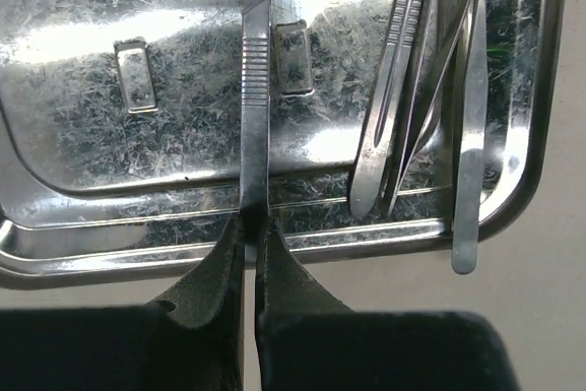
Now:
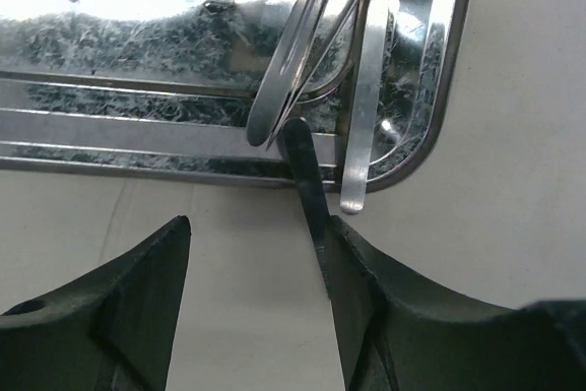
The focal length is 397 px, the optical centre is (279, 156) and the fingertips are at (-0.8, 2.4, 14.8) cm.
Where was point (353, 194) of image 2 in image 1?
[465, 251]
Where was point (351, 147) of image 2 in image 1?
[460, 208]
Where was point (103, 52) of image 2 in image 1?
[189, 156]
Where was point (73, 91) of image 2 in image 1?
[166, 196]
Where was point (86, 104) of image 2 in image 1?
[180, 204]
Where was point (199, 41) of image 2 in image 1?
[281, 128]
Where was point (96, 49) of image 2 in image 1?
[183, 154]
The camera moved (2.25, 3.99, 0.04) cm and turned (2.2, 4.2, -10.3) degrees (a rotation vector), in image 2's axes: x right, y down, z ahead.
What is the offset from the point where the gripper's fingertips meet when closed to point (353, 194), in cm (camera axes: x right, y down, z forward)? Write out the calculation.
In image 1: (465, 251)
Lens distortion: small
Corrected for the turn = (465, 251) rotated by (-2.2, -4.2, 10.3) degrees = (412, 293)
Disparity in y = 293 - 194 = 99 px
Pixels from centre = 293 - 156 = 137 px
Depth = (focal length * move down - pixels from centre * move ahead) / disparity = (397 * 3.99 - 137 * 0.04) / 99 = (1584.03 - 5.48) / 99 = 1578.55 / 99 = 15.9 cm
Right of the camera = (x - centre x) * depth / focal length = (353 - 279) * 15.9 / 397 = 3.0 cm
Down from the camera = (y - centre y) * depth / focal length = (194 - 156) * 15.9 / 397 = 1.5 cm
Offset = (right, down, depth) - fingertips = (3.0, 1.5, 15.9) - (-0.8, 2.4, 14.8) = (3.8, -0.9, 1.1) cm
Between the fingers? maybe
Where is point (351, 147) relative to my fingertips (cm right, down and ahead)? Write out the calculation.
In image 1: (460, 208)
Lens distortion: small
Corrected for the turn = (460, 208) rotated by (-2.2, -4.2, 10.3) degrees = (414, 250)
Disparity in y = 250 - 147 = 103 px
Pixels from centre = 250 - 156 = 94 px
Depth = (focal length * move down - pixels from centre * move ahead) / disparity = (397 * 3.99 - 94 * 0.04) / 103 = (1584.03 - 3.76) / 103 = 1580.27 / 103 = 15.3 cm
Right of the camera = (x - centre x) * depth / focal length = (351 - 279) * 15.3 / 397 = 2.8 cm
Down from the camera = (y - centre y) * depth / focal length = (147 - 156) * 15.3 / 397 = -0.3 cm
Offset = (right, down, depth) - fingertips = (2.8, -0.3, 15.3) - (-0.8, 2.4, 14.8) = (3.6, -2.7, 0.5) cm
Between the fingers? no
